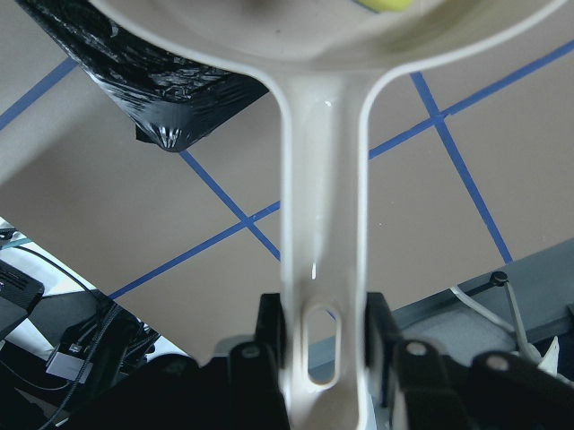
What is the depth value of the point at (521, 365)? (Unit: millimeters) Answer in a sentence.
The z-distance from the camera to the point at (521, 365) is 102 millimeters.
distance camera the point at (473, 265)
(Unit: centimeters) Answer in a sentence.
The point at (473, 265) appears at a camera distance of 53.9 centimeters.
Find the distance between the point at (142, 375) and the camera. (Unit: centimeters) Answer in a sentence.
Along the camera's viewing axis, the point at (142, 375) is 9.9 centimeters out.
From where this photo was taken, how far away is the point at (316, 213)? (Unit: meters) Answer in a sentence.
The camera sees the point at (316, 213) at a depth of 0.153 meters.
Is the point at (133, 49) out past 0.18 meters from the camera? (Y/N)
Y
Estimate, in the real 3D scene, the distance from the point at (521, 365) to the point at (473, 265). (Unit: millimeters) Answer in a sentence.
The 3D distance between the point at (521, 365) and the point at (473, 265) comes to 472 millimeters.
